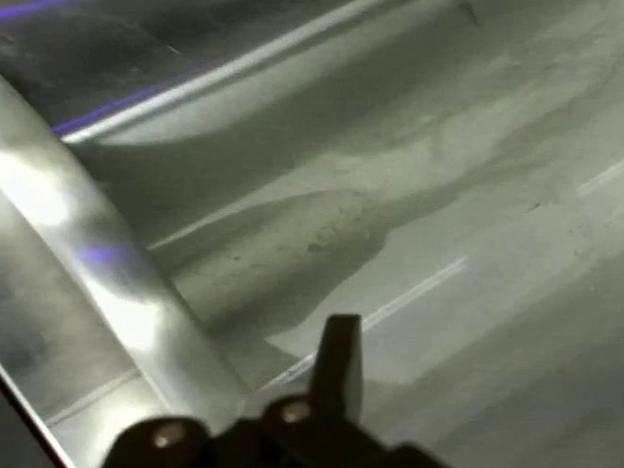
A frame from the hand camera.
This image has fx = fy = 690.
estimated depth of the spot at (97, 65) (mm): 377
camera-nearest of the stainless steel dishwasher door near (499, 235) and the spot at (47, 338): spot at (47, 338)
the spot at (75, 275) z-depth (mm): 304
